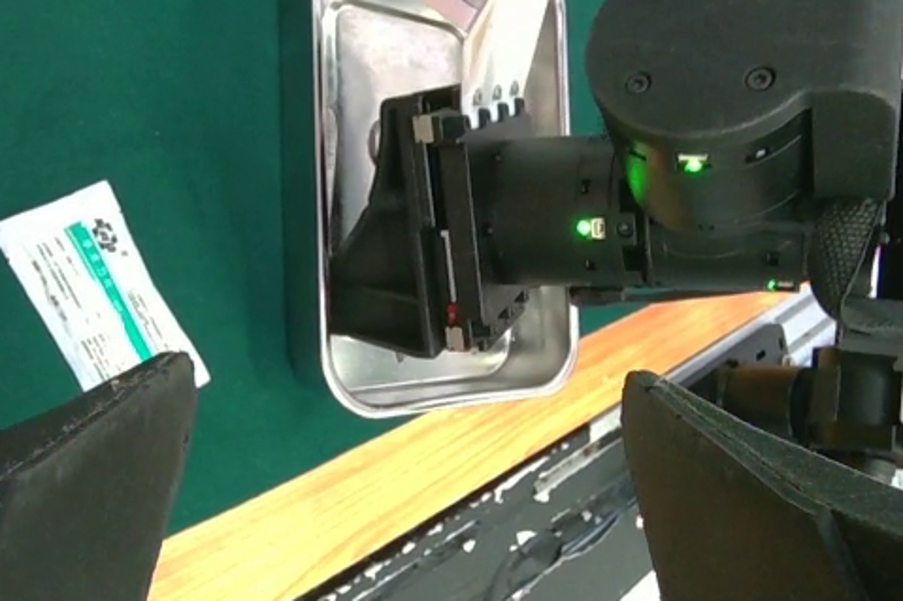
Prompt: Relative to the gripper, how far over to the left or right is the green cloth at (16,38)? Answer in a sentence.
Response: Laterally, the green cloth lies away from the gripper tips by 0.15m to the left.

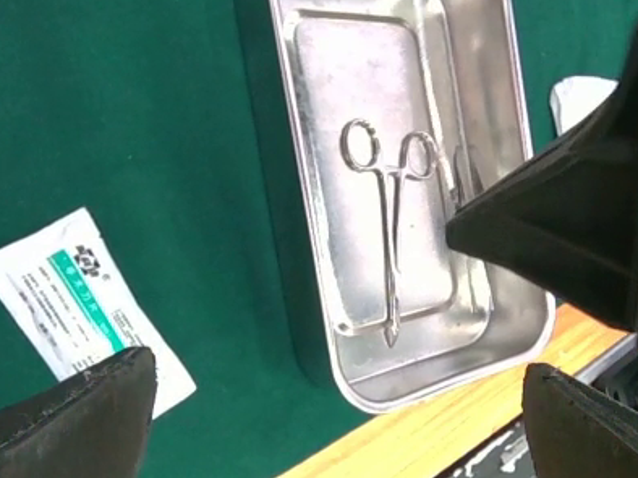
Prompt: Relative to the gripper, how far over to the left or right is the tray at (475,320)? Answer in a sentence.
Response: Laterally, the tray lies away from the gripper tips by 0.08m to the right.

